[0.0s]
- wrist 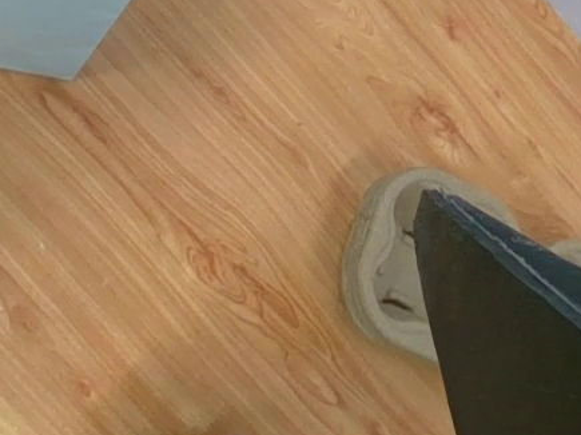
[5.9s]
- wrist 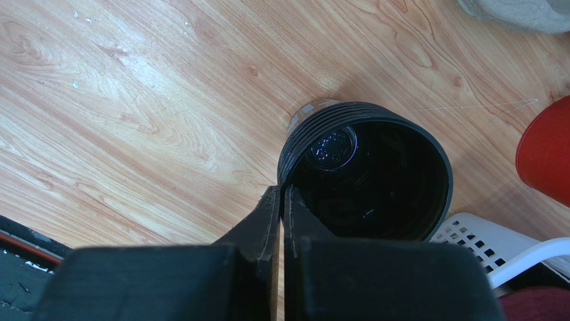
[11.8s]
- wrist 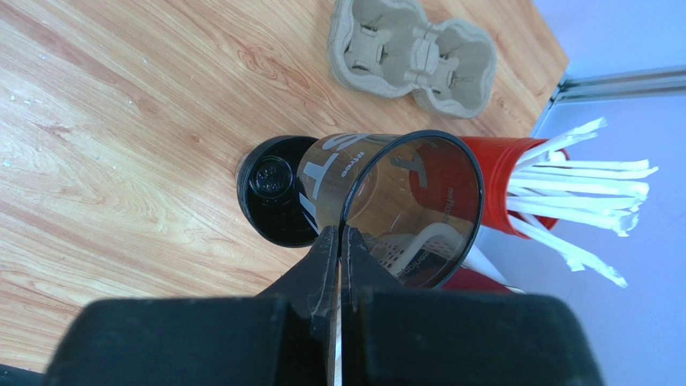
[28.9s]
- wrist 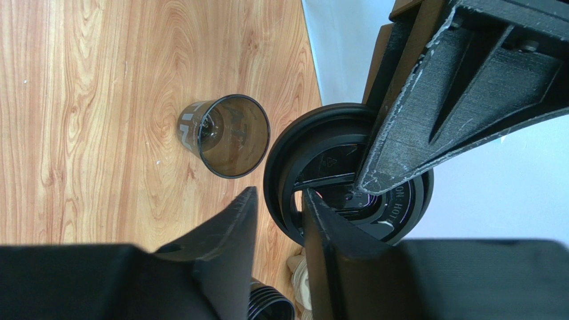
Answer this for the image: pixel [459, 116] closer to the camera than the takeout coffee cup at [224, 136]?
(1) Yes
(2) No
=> (1)
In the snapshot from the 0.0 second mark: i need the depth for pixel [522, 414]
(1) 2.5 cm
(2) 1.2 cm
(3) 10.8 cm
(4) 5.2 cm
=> (3)
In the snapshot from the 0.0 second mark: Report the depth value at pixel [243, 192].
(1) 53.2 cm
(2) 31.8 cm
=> (1)
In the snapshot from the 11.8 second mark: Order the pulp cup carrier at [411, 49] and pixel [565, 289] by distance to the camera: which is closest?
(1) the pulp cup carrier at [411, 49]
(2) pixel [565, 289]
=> (1)
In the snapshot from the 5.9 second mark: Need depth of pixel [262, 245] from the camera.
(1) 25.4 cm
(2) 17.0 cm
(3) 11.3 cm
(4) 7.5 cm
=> (4)
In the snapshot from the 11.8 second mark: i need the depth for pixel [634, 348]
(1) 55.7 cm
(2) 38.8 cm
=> (2)
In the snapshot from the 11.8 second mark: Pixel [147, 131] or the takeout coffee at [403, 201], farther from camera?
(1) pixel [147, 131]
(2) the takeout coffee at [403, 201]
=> (1)
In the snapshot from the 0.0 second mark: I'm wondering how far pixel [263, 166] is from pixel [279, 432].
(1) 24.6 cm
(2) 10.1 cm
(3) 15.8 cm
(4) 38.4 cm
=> (3)
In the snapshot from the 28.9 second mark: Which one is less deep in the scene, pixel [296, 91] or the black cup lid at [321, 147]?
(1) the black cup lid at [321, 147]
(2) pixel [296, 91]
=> (1)
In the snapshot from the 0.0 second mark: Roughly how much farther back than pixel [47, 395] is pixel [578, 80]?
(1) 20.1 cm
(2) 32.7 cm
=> (1)
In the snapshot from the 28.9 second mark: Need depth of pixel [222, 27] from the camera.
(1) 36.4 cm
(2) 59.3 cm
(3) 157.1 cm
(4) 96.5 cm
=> (1)
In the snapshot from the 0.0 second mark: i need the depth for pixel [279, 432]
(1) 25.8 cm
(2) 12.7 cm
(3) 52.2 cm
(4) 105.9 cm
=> (3)
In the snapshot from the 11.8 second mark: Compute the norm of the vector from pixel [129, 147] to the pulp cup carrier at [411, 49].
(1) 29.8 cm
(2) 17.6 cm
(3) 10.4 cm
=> (1)
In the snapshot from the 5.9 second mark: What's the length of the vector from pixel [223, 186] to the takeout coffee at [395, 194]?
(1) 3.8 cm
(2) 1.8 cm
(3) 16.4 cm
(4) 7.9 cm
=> (3)
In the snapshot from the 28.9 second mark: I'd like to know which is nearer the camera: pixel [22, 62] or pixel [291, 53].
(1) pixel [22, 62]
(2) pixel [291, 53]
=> (1)
